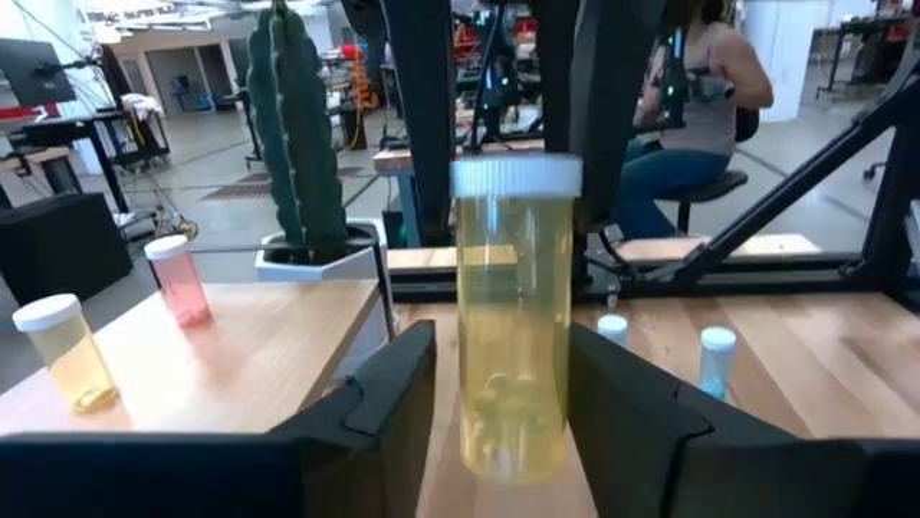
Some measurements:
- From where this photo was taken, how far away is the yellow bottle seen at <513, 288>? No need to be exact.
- 4in
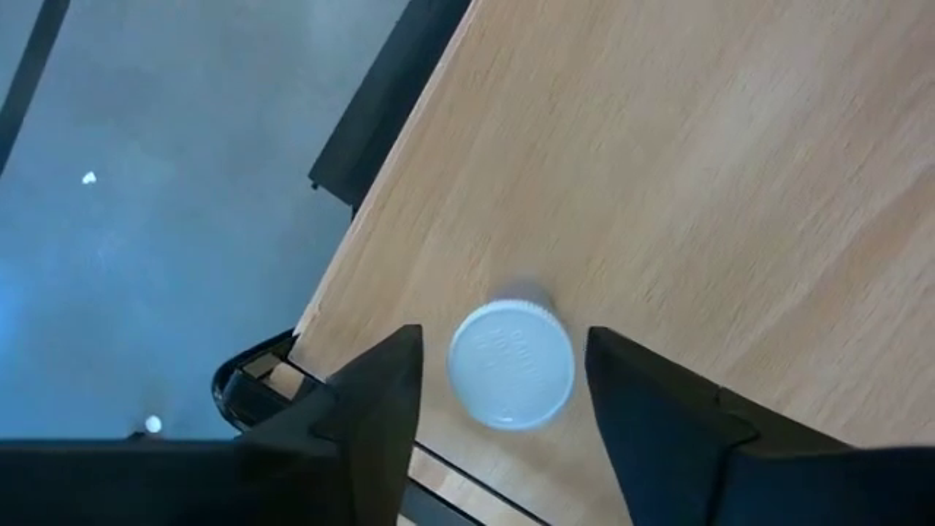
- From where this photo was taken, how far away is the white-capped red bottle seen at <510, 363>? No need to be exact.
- 4in
